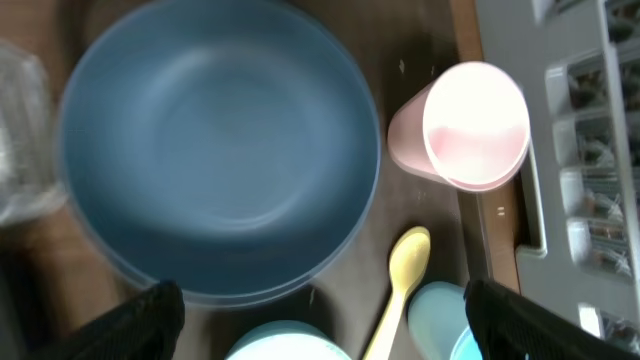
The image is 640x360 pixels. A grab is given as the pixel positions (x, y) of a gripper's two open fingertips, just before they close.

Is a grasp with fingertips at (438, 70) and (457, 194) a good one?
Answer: Yes

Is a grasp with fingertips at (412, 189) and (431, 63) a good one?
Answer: Yes

